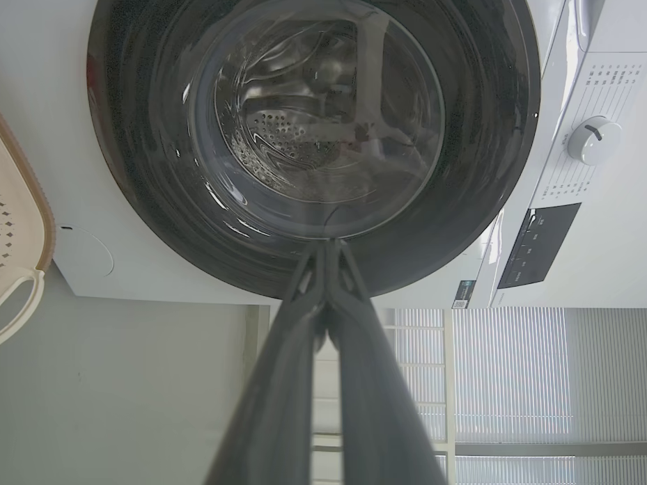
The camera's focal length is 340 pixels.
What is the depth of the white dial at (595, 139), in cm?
39.4
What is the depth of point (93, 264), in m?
0.565
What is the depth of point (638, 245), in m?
0.538
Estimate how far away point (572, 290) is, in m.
0.597
